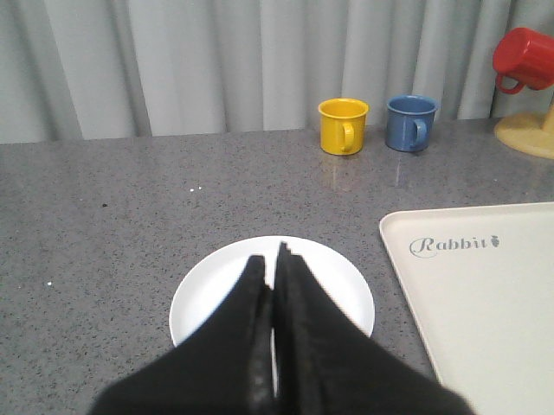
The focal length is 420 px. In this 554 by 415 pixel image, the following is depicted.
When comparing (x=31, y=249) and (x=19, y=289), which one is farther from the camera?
(x=31, y=249)

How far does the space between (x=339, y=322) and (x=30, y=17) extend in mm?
747

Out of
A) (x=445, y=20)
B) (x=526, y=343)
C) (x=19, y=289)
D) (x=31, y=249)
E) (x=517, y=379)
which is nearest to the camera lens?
(x=517, y=379)

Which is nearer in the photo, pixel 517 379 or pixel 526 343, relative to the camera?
pixel 517 379

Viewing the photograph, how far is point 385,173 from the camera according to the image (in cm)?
61.1

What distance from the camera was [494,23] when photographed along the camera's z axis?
661 millimetres

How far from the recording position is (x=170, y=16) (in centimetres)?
64.3

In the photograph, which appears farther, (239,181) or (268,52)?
(268,52)

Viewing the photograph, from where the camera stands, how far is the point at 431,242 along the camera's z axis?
1.555ft

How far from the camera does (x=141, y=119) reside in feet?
2.472

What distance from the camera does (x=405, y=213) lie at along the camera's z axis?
0.506 metres

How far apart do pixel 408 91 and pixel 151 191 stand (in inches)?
17.94

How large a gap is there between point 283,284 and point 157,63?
2.117ft

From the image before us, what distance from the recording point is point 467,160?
63.0 centimetres

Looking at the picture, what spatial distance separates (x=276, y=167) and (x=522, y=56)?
36.5cm

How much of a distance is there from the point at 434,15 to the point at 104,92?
53.9cm

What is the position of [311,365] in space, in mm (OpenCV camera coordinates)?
(5, 29, 69)

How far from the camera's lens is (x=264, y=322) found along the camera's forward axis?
3.64 inches

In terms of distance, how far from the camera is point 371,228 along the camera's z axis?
1.654 feet

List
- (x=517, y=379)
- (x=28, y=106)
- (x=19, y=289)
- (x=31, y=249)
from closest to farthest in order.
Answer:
(x=517, y=379) < (x=19, y=289) < (x=31, y=249) < (x=28, y=106)

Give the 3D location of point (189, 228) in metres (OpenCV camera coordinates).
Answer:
(-0.109, 0.050, 0.523)

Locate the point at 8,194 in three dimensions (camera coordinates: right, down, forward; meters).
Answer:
(-0.385, 0.010, 0.612)

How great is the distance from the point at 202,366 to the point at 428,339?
0.350 m
